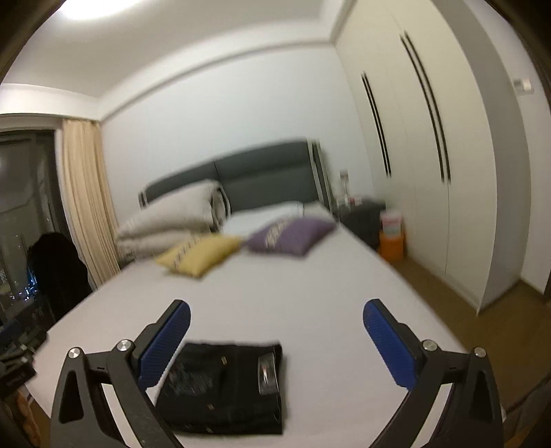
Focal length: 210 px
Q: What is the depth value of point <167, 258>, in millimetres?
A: Estimated at 1145 millimetres.
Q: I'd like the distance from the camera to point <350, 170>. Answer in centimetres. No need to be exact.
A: 231 centimetres from the camera.
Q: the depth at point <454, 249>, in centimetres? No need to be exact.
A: Around 115 centimetres.
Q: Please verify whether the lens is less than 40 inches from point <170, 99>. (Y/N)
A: N.
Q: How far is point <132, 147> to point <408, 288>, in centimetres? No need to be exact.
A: About 309 centimetres, straight-line.
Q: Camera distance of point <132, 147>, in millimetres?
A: Roughly 2146 millimetres.
